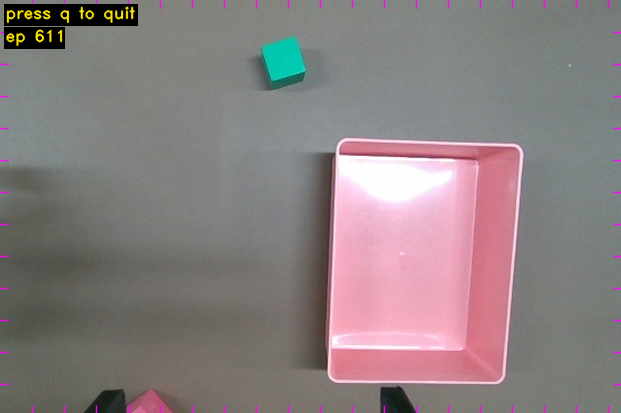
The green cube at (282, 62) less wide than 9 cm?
yes

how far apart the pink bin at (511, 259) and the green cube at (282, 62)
My estimate is 41.1 cm.

